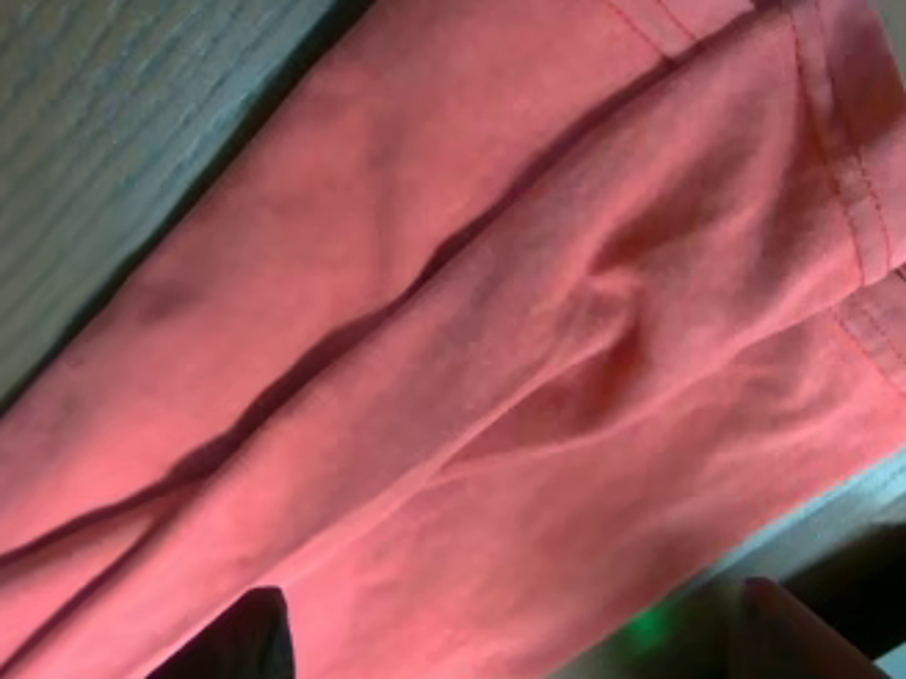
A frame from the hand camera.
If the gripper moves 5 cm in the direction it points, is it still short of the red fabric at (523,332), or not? Yes
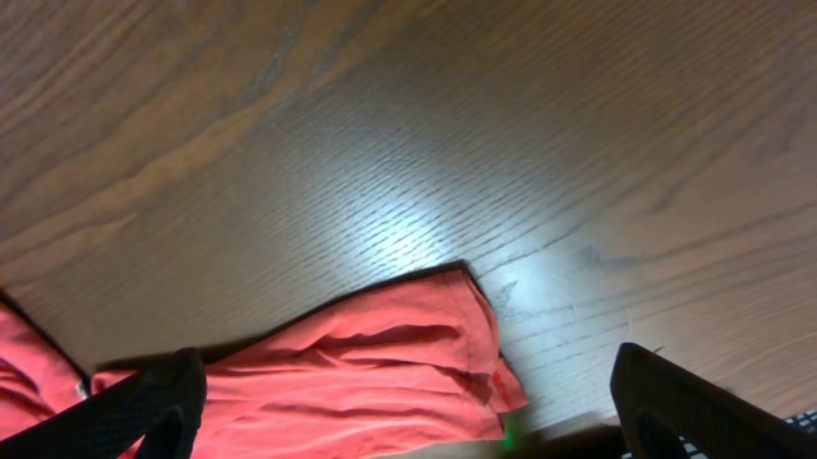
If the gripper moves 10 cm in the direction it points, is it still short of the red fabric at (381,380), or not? Yes
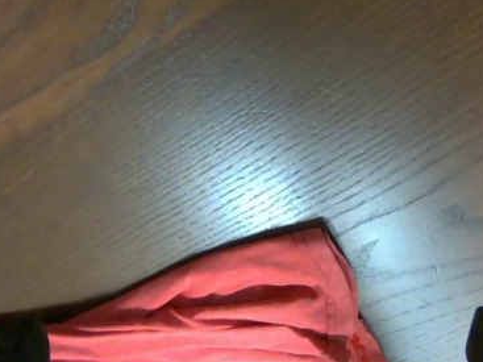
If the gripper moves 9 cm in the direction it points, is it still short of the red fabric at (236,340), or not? Yes
